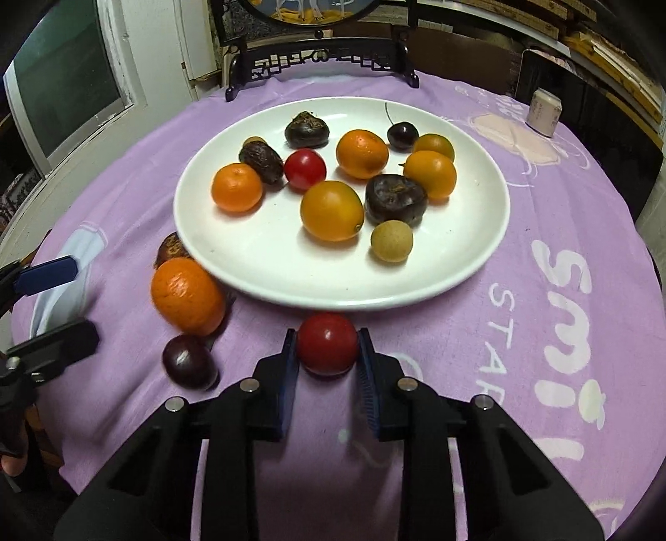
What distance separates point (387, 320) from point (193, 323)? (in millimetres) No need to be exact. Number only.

102

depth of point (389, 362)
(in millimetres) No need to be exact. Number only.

95

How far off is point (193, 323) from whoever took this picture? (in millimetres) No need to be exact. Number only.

112

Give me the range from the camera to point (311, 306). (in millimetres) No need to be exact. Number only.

106

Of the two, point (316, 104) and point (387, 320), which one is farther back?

point (316, 104)

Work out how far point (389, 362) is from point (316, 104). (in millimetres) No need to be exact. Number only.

269

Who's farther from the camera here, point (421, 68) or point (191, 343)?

point (421, 68)

